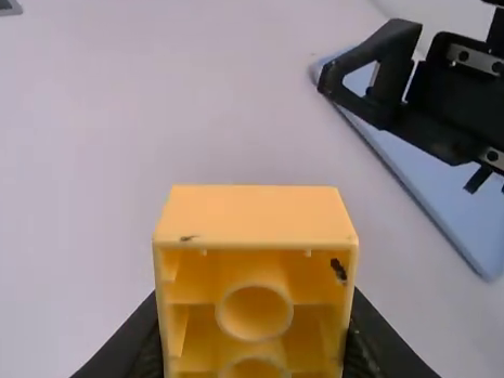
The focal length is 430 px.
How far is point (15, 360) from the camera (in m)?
0.231
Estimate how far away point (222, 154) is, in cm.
41.1
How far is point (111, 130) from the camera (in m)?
0.354
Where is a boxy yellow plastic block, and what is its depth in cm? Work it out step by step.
Location: (257, 261)
Edge pixels: (156, 295), (351, 295)
Size in pixels = 351 - 156 = 195 px
Physical size ≈ 3.1 cm
Distance = focal length × physical size / size in pixels = 430 × 3.1 / 195 = 6.8 cm
